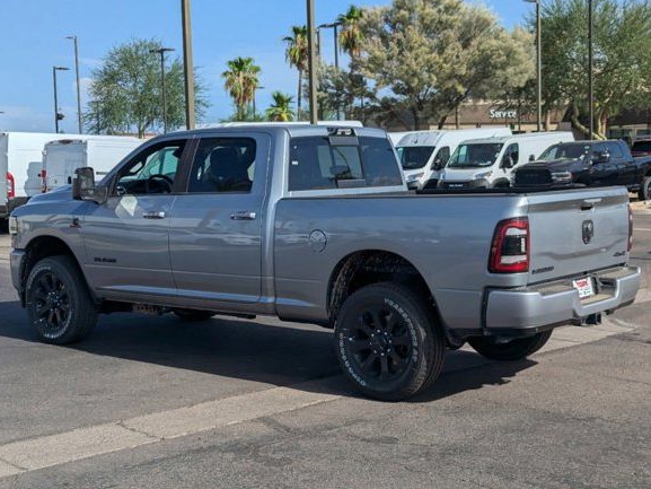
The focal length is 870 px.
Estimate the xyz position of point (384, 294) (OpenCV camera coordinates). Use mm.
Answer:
(417, 353, 6166)

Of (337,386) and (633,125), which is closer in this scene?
(337,386)

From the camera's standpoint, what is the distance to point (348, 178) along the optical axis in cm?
746

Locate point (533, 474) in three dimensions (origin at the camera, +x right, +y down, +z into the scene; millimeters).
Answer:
(1110, 1231, 4648)

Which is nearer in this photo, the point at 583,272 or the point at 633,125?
the point at 583,272

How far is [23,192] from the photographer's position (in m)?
23.0

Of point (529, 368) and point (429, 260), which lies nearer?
point (429, 260)

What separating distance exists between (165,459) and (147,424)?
74cm

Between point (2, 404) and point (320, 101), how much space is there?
155ft

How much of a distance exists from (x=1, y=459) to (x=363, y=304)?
2.62m

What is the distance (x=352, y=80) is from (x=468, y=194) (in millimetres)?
46556

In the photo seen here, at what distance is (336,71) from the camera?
170ft

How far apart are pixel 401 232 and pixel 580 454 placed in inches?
74.4

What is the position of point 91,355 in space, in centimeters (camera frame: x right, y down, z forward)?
(-211, 100, 784)

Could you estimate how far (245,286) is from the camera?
685 cm

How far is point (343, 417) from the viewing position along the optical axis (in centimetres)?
581

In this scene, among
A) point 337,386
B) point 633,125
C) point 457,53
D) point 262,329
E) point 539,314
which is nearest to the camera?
point 539,314

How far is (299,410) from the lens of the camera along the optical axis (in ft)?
19.6

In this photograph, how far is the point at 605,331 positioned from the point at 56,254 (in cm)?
543

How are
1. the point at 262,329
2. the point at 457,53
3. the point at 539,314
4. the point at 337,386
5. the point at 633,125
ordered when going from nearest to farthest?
the point at 539,314 → the point at 337,386 → the point at 262,329 → the point at 457,53 → the point at 633,125

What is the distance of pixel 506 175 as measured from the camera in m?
26.7

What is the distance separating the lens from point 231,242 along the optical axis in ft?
22.4

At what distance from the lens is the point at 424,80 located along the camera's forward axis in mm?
48687
